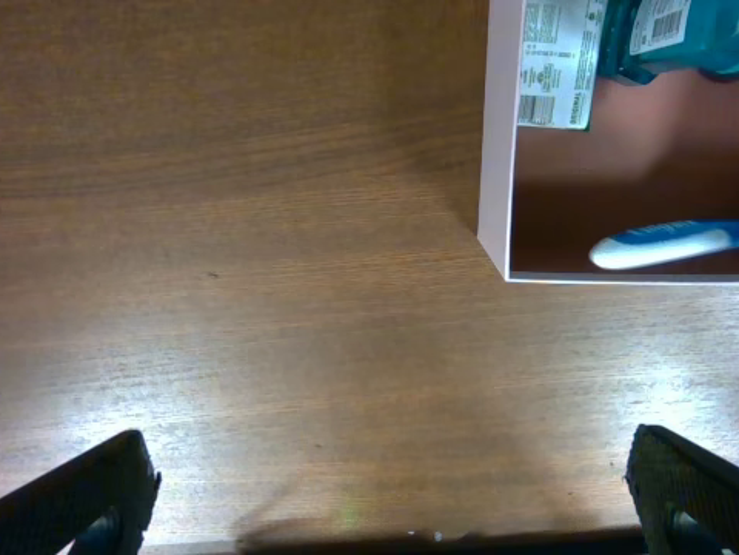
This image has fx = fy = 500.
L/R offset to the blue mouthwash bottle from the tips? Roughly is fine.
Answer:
right 5 inches
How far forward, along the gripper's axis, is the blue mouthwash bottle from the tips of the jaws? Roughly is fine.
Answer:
approx. 5 inches
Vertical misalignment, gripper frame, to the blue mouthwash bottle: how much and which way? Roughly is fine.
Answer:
up 3 inches
